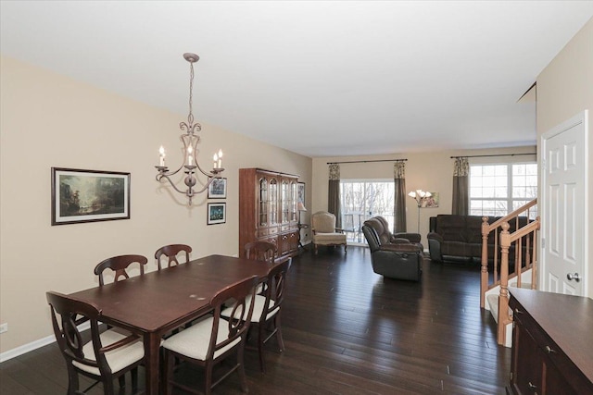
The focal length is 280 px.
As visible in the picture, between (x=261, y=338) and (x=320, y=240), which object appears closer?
(x=261, y=338)

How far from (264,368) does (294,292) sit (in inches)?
76.0

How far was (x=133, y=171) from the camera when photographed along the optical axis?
352cm

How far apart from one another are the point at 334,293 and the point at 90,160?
12.0 feet

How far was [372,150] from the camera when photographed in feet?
23.7

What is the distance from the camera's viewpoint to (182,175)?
13.7 ft

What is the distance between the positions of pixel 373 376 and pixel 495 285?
232 centimetres

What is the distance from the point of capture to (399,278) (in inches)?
194

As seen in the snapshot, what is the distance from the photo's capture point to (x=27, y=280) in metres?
2.63

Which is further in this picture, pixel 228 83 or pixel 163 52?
pixel 228 83

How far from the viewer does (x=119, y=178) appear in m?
3.34

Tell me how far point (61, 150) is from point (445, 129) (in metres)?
5.45

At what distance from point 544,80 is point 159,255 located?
4236mm

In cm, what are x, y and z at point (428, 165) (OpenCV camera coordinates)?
(352, -87, 746)

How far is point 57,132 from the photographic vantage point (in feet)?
9.24

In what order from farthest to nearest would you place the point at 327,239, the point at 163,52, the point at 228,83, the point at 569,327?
1. the point at 327,239
2. the point at 228,83
3. the point at 163,52
4. the point at 569,327

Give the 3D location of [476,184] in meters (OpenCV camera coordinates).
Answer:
(4.55, -0.33, 7.07)

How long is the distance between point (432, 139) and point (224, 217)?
4.43m

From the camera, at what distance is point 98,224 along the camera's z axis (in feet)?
10.4

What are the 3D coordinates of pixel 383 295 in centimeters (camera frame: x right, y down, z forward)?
(132, 150, 427)

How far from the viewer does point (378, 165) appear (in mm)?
7996

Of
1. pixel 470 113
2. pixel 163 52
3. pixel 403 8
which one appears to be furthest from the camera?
pixel 470 113
